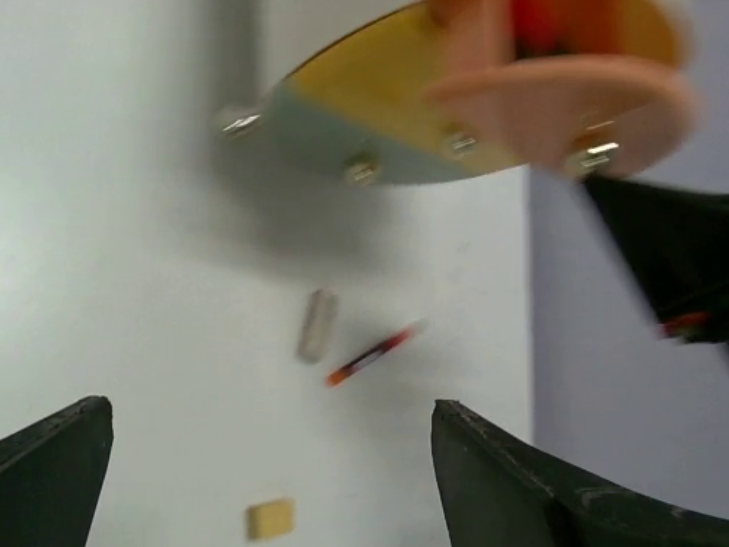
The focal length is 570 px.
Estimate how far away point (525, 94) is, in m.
0.256
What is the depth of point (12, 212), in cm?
29.8
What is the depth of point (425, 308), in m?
0.562
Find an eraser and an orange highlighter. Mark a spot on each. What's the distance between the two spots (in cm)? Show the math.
Eraser: pixel (269, 520), depth ≈ 39.4 cm
Orange highlighter: pixel (408, 333), depth ≈ 54.0 cm
Offset across the image ≈ 18.3 cm
Depth offset = 54.0 − 39.4 = 14.6 cm
Total distance = √(offset across the image² + depth offset²) = √(18.3² + 14.6²) = 23.4 cm
